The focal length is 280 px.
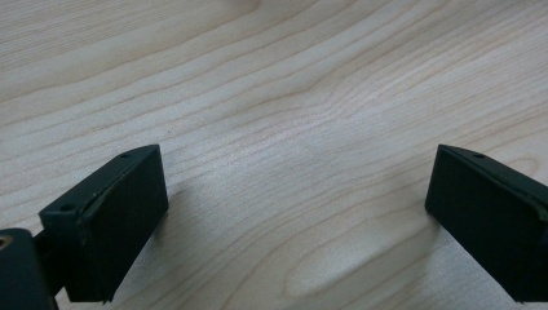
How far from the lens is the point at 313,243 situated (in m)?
0.087

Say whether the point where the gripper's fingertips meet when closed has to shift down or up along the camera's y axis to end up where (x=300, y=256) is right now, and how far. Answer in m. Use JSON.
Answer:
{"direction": "down", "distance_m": 0.023}

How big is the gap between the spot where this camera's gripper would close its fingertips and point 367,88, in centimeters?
4.5

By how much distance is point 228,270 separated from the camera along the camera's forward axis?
8.3 cm

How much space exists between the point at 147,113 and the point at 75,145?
0.027 metres

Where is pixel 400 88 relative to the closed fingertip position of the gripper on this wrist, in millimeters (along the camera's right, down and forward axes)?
(42, -35, 1)

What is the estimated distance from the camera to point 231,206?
0.092 m

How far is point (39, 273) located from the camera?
46 mm

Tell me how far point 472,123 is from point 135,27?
0.482 feet

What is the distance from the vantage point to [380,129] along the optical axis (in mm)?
105

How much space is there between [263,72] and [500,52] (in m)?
0.107

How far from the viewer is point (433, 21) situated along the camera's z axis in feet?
0.433

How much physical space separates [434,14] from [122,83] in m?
0.145

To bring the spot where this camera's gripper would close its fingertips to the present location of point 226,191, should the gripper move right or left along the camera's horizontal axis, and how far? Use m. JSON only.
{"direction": "left", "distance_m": 0.025}

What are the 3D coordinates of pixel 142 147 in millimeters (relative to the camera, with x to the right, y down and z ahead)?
(-36, -2, 77)

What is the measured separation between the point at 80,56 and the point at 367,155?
123 millimetres

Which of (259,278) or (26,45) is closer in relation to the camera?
(259,278)

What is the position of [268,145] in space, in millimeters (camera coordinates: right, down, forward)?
(-2, -4, 101)

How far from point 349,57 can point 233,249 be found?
0.091 meters

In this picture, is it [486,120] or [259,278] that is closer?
[259,278]

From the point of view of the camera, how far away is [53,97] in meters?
0.108

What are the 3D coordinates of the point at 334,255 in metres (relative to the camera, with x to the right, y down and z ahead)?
(0.018, 0.031, 0.086)

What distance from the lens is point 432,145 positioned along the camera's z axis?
103 mm

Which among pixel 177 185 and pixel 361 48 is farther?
pixel 361 48

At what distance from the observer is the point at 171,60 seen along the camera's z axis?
4.62 inches
